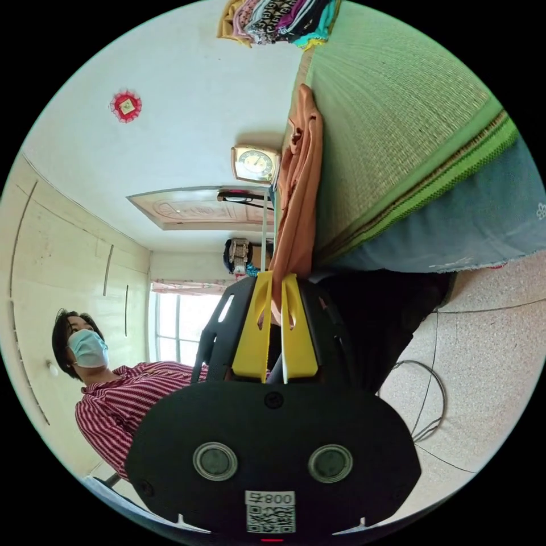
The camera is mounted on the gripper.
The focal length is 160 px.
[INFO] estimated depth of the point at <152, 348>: 2.8 metres
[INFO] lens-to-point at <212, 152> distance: 0.9 metres
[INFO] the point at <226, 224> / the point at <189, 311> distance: 2.0 metres
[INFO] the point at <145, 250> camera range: 2.7 metres
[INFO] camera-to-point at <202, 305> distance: 3.1 metres
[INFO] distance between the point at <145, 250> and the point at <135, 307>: 1.2 metres
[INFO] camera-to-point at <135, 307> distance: 2.5 metres
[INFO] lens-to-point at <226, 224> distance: 2.1 metres
